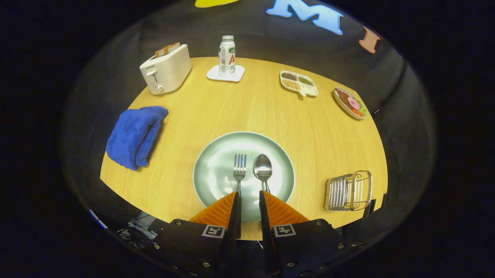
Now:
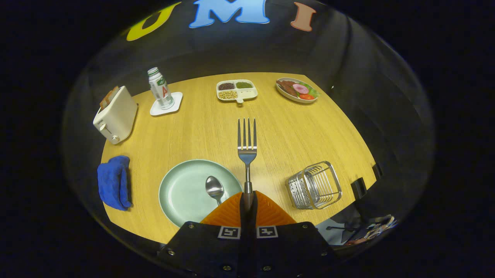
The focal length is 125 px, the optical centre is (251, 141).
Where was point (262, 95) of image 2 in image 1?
[320, 96]
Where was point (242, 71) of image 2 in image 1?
[304, 68]
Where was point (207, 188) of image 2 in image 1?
[255, 166]
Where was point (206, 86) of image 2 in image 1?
[268, 69]
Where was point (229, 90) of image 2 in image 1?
[292, 81]
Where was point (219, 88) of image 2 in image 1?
[283, 75]
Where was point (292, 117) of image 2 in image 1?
[342, 126]
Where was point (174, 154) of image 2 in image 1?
[227, 122]
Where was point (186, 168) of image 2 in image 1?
[240, 139]
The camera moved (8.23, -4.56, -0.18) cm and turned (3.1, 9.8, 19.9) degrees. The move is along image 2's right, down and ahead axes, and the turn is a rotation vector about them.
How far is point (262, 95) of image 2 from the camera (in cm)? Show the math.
Match in image 1: (320, 96)
Lens distortion: too large to triangulate
Depth ≈ 46.9 cm
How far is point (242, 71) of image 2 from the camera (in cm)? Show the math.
Match in image 1: (304, 68)
Lens distortion: too large to triangulate
Depth ≈ 56.2 cm
